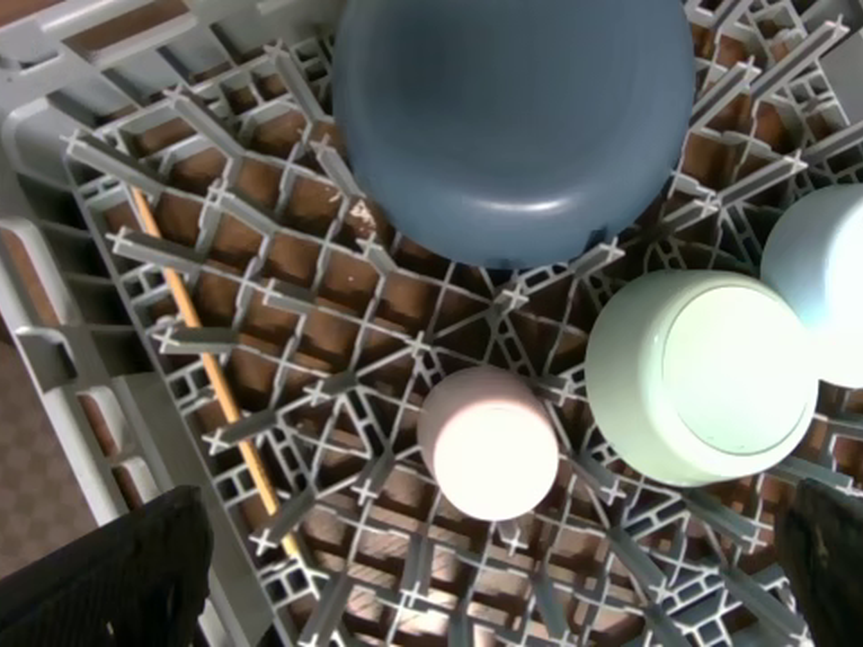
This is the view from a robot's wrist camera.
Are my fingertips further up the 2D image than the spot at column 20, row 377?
no
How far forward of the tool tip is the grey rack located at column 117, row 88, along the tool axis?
about 28.3 cm
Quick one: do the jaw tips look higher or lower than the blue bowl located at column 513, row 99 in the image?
lower
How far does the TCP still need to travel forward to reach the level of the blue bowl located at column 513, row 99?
about 22.7 cm
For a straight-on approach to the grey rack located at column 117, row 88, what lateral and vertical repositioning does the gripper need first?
left by 21.3 cm, up by 5.5 cm
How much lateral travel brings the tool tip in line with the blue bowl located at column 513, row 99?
right by 1.2 cm
